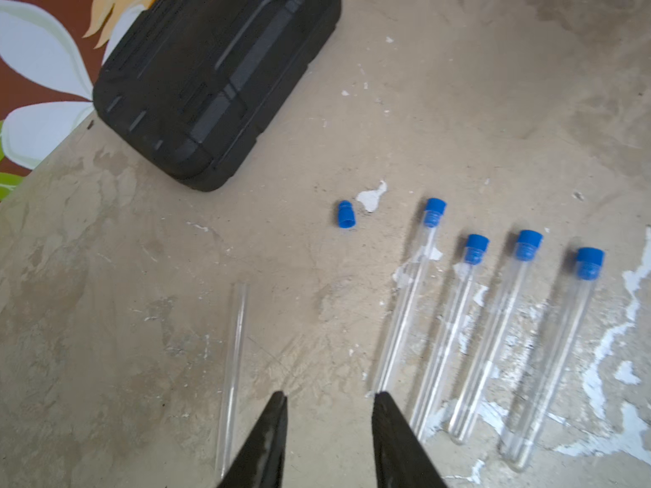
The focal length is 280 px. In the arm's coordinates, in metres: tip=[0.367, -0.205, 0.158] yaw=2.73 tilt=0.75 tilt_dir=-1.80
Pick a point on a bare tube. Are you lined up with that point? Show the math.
Bare tube: at (240, 288)
Going straight down, the gripper lands at: (360, 363)
Gap right in the image ≈ -0.109 m
Gap up in the image ≈ 0.062 m
Image right, in the arm's axes = (cos(yaw), sin(yaw)) = (cos(2.73), sin(2.73)) = (-0.916, 0.400)
Image up, in the arm's axes = (-sin(yaw), cos(yaw)) = (-0.400, -0.916)
Move = gap right × image right + gap up × image up = -0.109 × (-0.916, 0.400) + 0.062 × (-0.400, -0.916) = (0.075, -0.100) m
New position = tip + move = (0.367, -0.205) + (0.075, -0.100) = (0.442, -0.305) m
Distance to move = √(0.075² + (-0.100)²) = 0.125 m
Lined up (within 0.02 m)? 0.125 ≥ 0.02, so no
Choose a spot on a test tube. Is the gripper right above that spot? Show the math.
Test tube: at (518, 444)
Going straight down, the gripper lands at: (360, 363)
Gap right in the image ≈ 0.113 m
Gap up in the image ≈ -0.050 m
Image right, in the arm's axes = (cos(yaw), sin(yaw)) = (cos(2.73), sin(2.73)) = (-0.916, 0.400)
Image up, in the arm's axes = (-sin(yaw), cos(yaw)) = (-0.400, -0.916)
Move = gap right × image right + gap up × image up = 0.113 × (-0.916, 0.400) + (-0.050) × (-0.400, -0.916) = (-0.084, 0.091) m
New position = tip + move = (0.367, -0.205) + (-0.084, 0.091) = (0.283, -0.114) m
Distance to move = √((-0.084)² + 0.091²) = 0.124 m
Lined up (within 0.02 m)? 0.124 ≥ 0.02, so no
